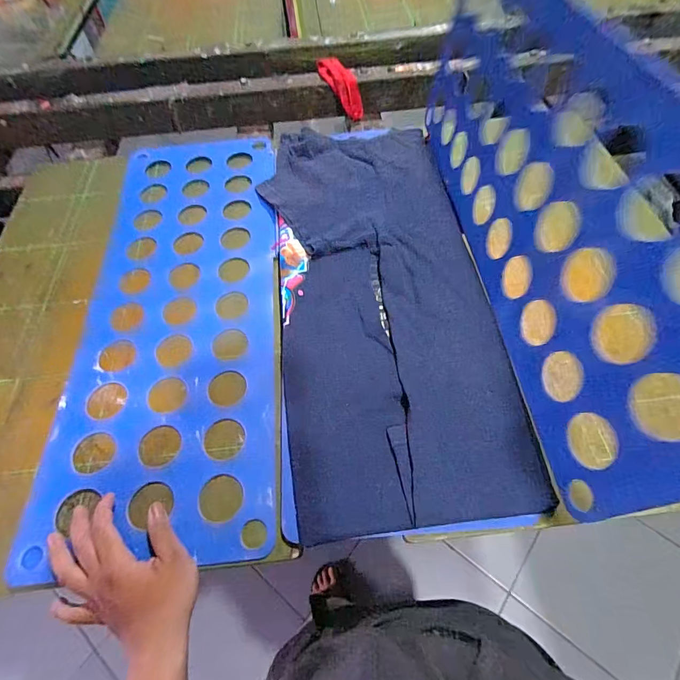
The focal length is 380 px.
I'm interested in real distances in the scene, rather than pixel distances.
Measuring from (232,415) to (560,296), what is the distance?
0.319m

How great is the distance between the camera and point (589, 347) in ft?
0.950

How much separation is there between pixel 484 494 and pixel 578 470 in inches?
3.09

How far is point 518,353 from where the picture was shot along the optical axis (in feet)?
1.191

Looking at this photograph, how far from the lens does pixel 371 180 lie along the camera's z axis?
0.528 m

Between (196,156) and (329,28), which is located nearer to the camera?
(196,156)

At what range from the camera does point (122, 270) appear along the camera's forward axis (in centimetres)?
47.9

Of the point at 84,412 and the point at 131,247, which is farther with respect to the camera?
the point at 131,247

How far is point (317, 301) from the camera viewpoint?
1.407 ft

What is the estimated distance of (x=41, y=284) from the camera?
1.578 ft

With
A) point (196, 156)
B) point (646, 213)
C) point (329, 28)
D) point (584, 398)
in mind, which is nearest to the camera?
point (646, 213)

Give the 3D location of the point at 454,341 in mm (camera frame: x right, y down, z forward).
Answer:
(118, 1, 397)

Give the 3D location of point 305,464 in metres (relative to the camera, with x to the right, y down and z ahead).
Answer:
(-0.032, 0.114, 0.352)

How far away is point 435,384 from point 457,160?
0.298m

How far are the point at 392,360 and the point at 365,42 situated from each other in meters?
0.632

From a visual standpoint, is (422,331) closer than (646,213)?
No

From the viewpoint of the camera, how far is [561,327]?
12.46 inches

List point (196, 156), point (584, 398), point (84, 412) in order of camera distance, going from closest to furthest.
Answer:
point (584, 398) → point (84, 412) → point (196, 156)

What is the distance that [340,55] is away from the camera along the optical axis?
0.688 m

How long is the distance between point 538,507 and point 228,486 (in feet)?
0.891

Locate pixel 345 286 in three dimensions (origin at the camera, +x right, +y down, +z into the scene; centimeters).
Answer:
(0.6, -6.1, 44.2)

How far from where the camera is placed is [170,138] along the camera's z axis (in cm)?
65.4

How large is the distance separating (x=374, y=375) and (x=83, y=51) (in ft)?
3.120
